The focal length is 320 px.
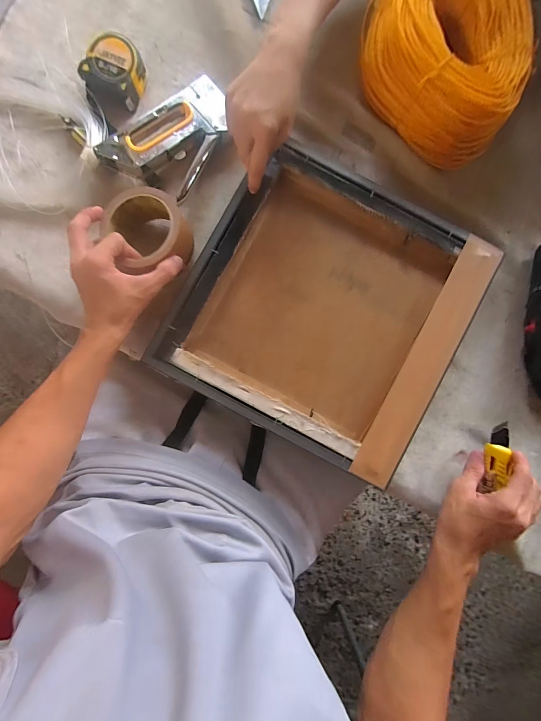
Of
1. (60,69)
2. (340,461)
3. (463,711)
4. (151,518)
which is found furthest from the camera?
(463,711)

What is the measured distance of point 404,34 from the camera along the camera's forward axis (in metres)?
0.376

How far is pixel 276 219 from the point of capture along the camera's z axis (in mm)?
413

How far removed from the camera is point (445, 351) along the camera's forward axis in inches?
15.65

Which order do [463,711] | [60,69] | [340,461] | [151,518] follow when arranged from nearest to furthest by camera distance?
[151,518] < [340,461] < [60,69] < [463,711]

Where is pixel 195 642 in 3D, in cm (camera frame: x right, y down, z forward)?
(-4.8, 17.9, 19.3)

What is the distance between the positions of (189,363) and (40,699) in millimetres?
286

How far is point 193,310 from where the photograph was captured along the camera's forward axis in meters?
0.386

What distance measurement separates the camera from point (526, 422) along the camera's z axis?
1.402 feet

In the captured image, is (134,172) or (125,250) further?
(134,172)

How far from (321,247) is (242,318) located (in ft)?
0.452

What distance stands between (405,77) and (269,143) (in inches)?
7.60

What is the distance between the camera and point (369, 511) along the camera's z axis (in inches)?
44.70

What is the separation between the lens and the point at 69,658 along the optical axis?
0.503ft

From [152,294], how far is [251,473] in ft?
0.880

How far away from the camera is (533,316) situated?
0.427 m

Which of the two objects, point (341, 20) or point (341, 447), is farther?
point (341, 20)

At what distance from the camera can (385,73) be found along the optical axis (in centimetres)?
40.4

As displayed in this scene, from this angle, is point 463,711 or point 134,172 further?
point 463,711

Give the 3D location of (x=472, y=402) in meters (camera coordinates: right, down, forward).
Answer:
(0.269, 0.057, 0.427)

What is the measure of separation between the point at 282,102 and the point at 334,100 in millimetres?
161

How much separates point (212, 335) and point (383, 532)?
1095mm

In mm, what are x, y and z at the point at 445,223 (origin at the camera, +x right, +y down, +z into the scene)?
(223, -174, 417)
